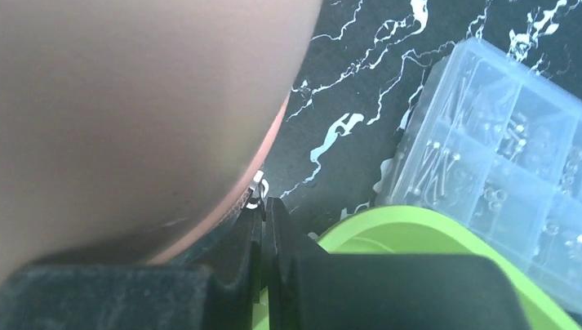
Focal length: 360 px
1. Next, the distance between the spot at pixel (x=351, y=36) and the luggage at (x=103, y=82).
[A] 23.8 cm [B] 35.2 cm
A
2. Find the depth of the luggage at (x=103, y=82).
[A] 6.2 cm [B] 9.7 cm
A
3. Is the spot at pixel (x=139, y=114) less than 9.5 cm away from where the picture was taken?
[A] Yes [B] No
A
